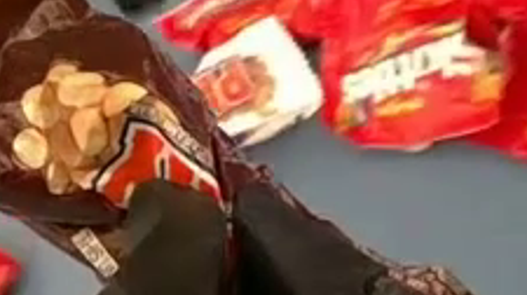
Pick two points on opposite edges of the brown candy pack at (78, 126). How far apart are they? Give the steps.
Real size ≈ 3.0 cm
Endpoints: (13, 211), (148, 37)
Size in the image = √((148 - 13)² + (211 - 37)²) = 220 px
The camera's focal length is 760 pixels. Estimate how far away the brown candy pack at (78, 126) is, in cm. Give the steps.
Depth = focal length · real size / size in the image = 760 · 3.0 / 220 = 10.4 cm
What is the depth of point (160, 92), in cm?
10.4
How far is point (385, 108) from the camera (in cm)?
24.6
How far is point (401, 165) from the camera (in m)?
0.24
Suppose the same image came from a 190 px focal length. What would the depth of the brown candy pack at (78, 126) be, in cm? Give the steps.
Depth = focal length · real size / size in the image = 190 · 3.0 / 220 = 2.6 cm
